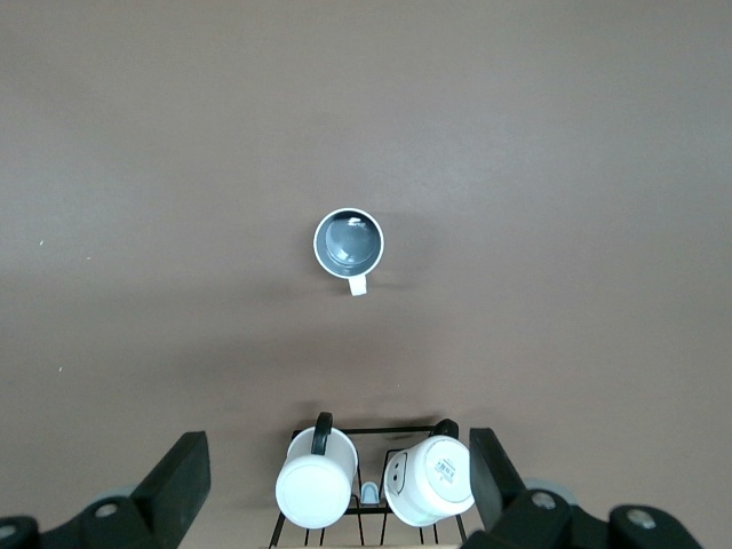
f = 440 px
* **lens-to-cup @ (347,244) distance:** 60.5 centimeters
* **depth at the surface at (110,383):** 64.9 centimeters
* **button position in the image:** No button in view
